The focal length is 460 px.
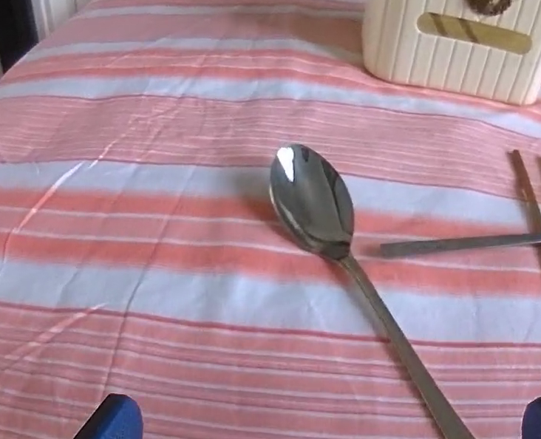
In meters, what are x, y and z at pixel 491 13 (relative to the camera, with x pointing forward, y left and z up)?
(0.298, -0.164, 0.165)

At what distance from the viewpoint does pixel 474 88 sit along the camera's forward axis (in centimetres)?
34.8

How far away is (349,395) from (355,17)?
425 mm

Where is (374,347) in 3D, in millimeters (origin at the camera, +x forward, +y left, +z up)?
(181, -43, -53)

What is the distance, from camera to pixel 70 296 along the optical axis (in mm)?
199

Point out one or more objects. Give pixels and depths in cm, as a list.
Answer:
- pink-and-white striped tablecloth (112, 239): 22.6 cm
- cream ribbed plastic utensil holder (463, 17): 30.7 cm
- large steel spoon (378, 312): 19.2 cm

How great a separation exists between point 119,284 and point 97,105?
0.177m

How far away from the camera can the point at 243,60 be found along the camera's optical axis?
37.2cm

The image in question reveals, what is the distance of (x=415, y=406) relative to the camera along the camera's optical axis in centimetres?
16.1

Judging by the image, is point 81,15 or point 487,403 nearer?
point 487,403

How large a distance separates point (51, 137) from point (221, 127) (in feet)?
0.403

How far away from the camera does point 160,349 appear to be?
0.180 metres

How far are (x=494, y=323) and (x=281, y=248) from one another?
108 millimetres

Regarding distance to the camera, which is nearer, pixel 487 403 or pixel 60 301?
pixel 487 403

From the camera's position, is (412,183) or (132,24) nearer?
(412,183)

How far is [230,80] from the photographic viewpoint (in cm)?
34.5

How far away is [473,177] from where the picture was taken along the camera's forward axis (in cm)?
26.9

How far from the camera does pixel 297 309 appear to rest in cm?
19.6
